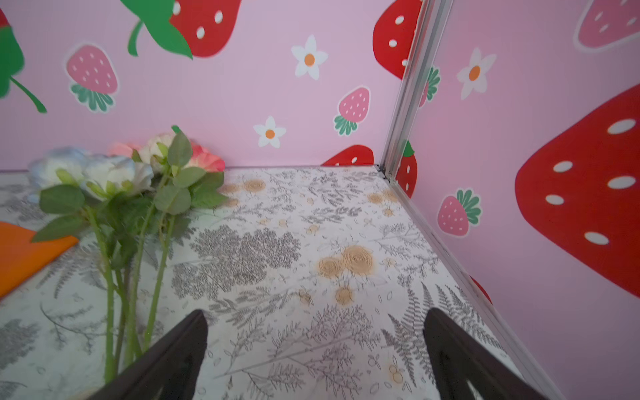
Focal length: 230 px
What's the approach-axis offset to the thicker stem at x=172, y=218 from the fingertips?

Around 19.3 cm

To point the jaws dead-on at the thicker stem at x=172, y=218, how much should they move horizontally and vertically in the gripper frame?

18.8 cm left / 7.3 cm down

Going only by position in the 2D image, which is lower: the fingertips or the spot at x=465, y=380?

The spot at x=465, y=380

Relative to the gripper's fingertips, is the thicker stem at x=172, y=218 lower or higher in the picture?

Higher

